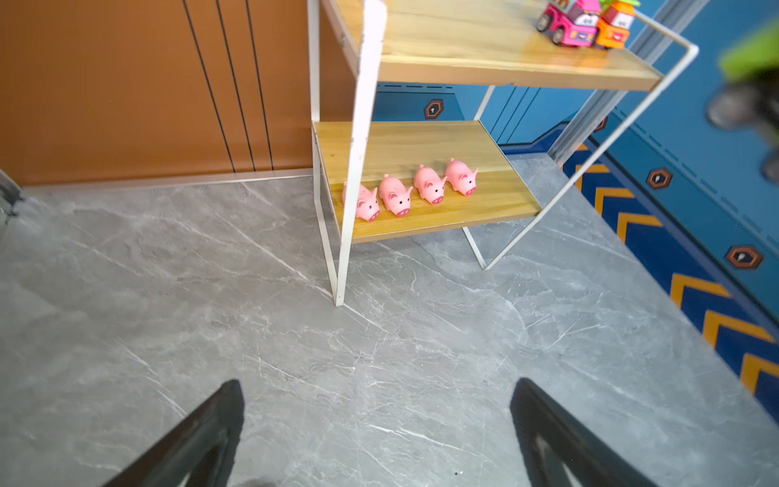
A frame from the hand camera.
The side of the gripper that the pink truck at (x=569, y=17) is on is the right.
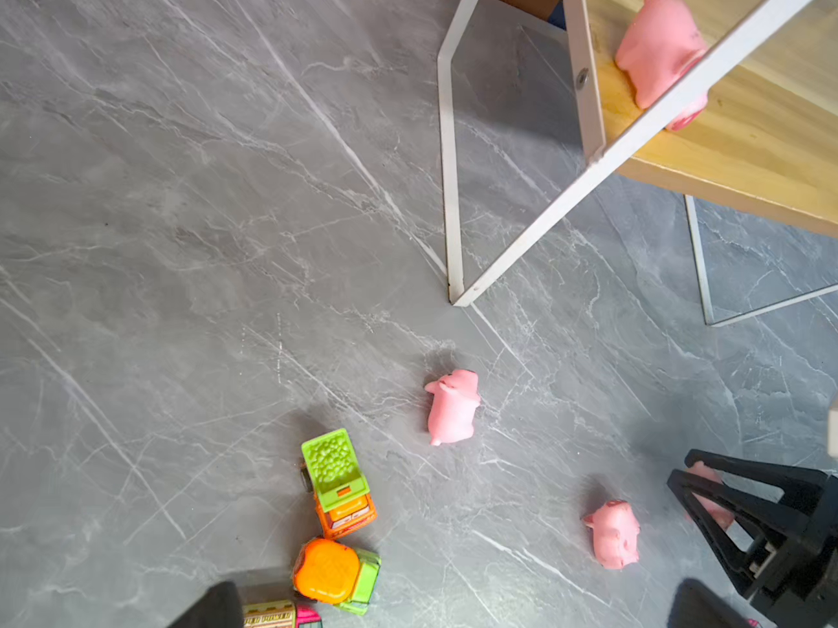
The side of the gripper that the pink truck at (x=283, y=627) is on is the left.
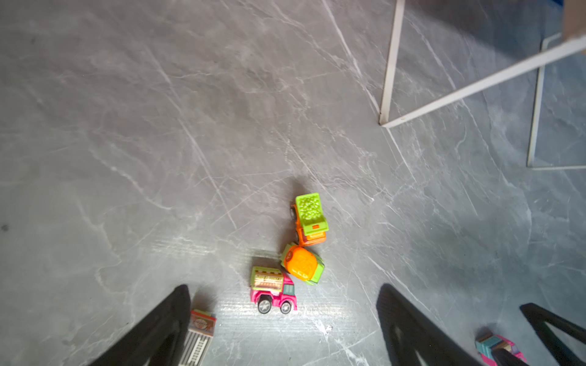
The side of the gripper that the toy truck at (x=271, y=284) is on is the left.
